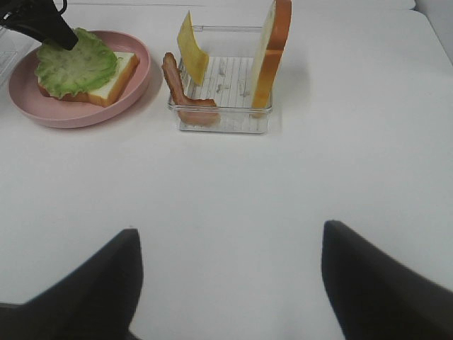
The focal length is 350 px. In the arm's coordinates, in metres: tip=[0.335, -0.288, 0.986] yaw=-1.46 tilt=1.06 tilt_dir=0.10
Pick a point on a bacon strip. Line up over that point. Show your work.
Bacon strip: at (178, 88)
Going straight down, the gripper lands: below the picture
Gap right in the picture: about -0.052 m
Gap up in the picture: about 0.308 m
Picture right, in the arm's axes = (cos(yaw), sin(yaw)) = (cos(-1.46), sin(-1.46)) = (0.111, -0.994)
Picture up, in the arm's axes = (-sin(yaw), cos(yaw)) = (0.994, 0.111)
Move = gap right * picture right + gap up * picture up = -0.052 * (0.111, -0.994) + 0.308 * (0.994, 0.111) = (0.300, 0.086) m
New position = tip + move = (0.335, -0.288) + (0.300, 0.086) = (0.635, -0.202) m
Distance to move = sqrt(0.300^2 + 0.086^2) = 0.312 m
Lined up before moving (within 0.02 m)? 0.312 >= 0.02, so no
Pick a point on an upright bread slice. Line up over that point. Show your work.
Upright bread slice: at (272, 49)
Going straight down, the gripper lands: below the picture
Gap right in the picture: about 0.062 m
Gap up in the picture: about 0.304 m
Picture right, in the arm's axes = (cos(yaw), sin(yaw)) = (cos(-1.46), sin(-1.46)) = (0.111, -0.994)
Picture up, in the arm's axes = (-sin(yaw), cos(yaw)) = (0.994, 0.111)
Move = gap right * picture right + gap up * picture up = 0.062 * (0.111, -0.994) + 0.304 * (0.994, 0.111) = (0.309, -0.028) m
New position = tip + move = (0.335, -0.288) + (0.309, -0.028) = (0.644, -0.316) m
Distance to move = sqrt(0.309^2 + (-0.028)^2) = 0.310 m
Lined up before moving (within 0.02 m)? 0.310 >= 0.02, so no
